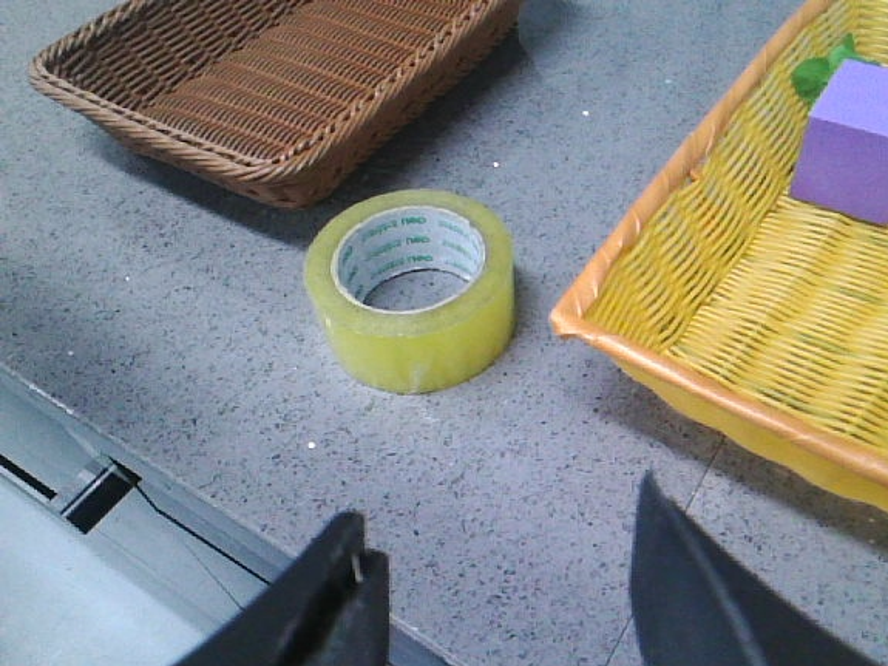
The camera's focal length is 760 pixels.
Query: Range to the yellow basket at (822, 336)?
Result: Roughly 39.8 cm
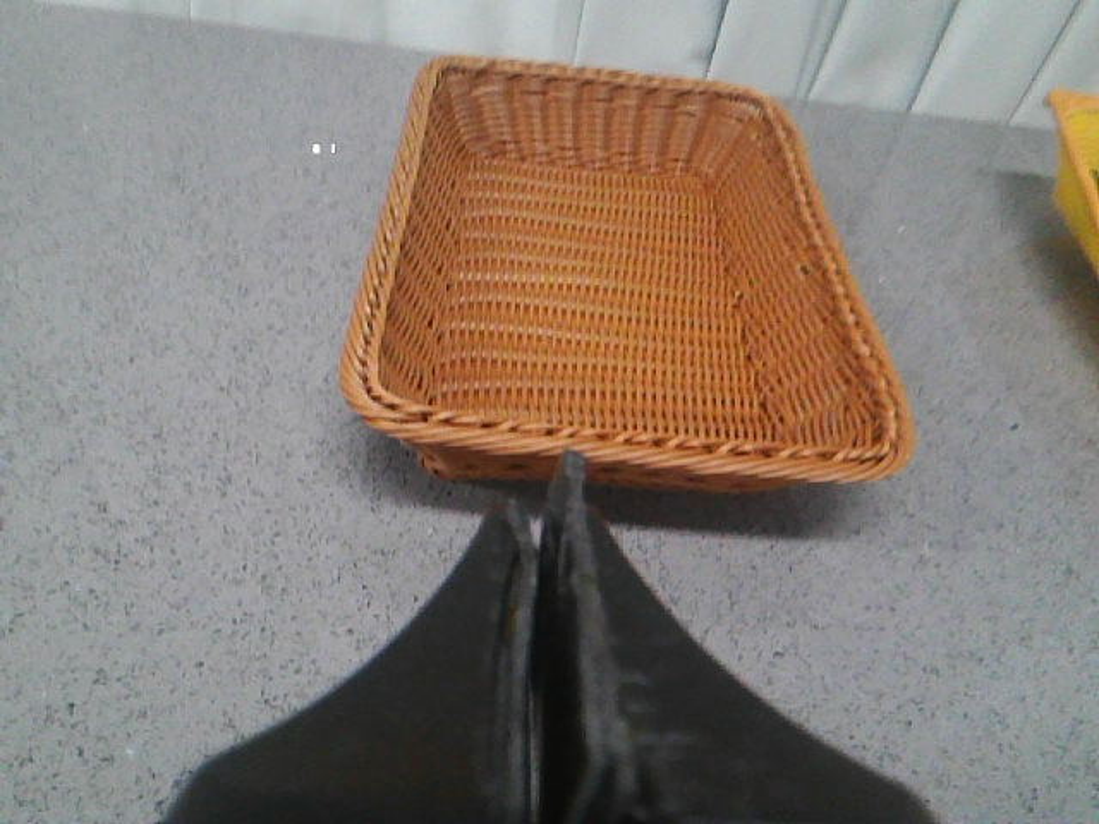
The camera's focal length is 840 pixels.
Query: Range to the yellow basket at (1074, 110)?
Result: Roughly 60.5 cm
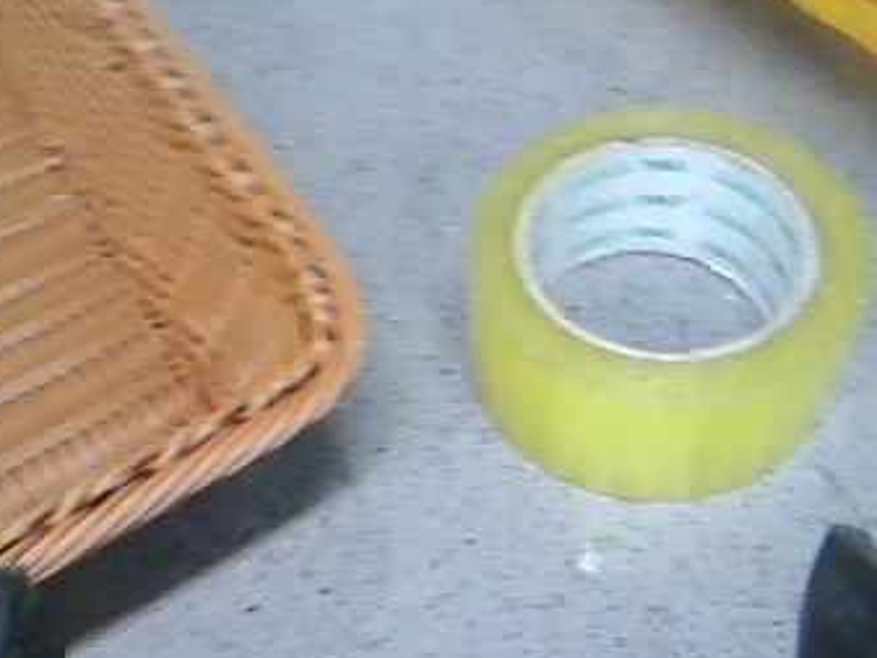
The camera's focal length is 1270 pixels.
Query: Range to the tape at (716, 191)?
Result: Roughly 37.7 cm
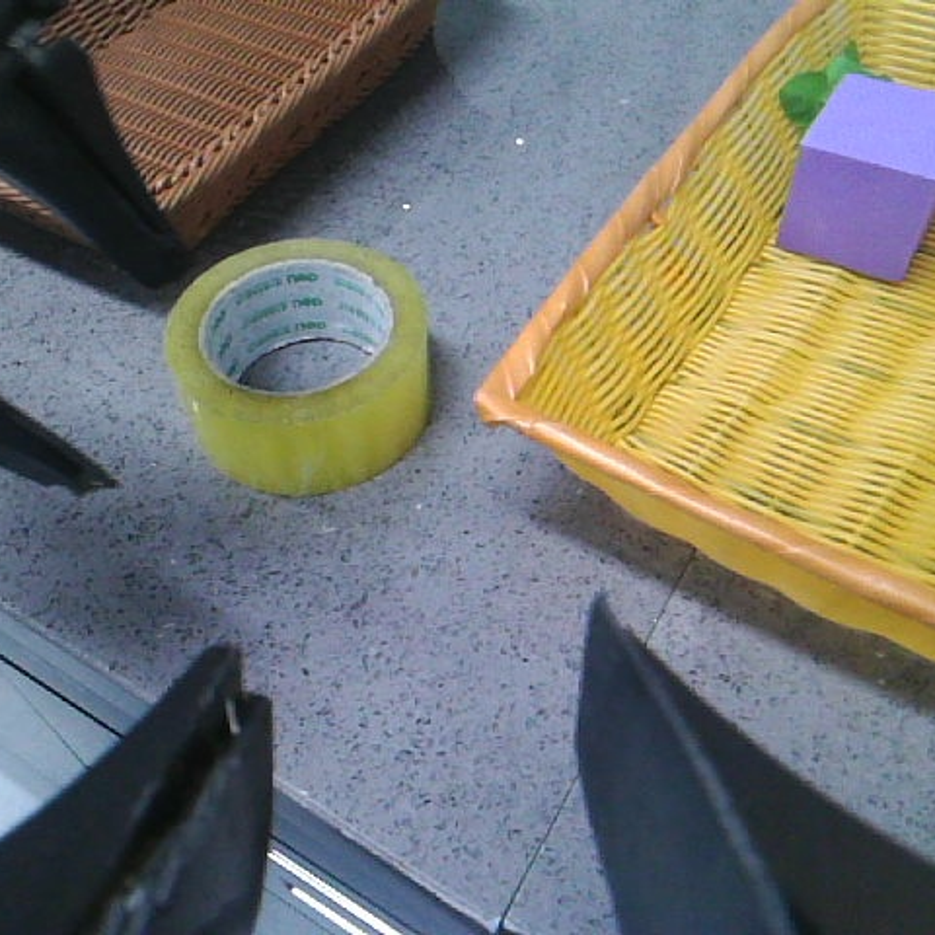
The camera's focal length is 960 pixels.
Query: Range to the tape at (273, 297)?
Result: Roughly 43.6 cm
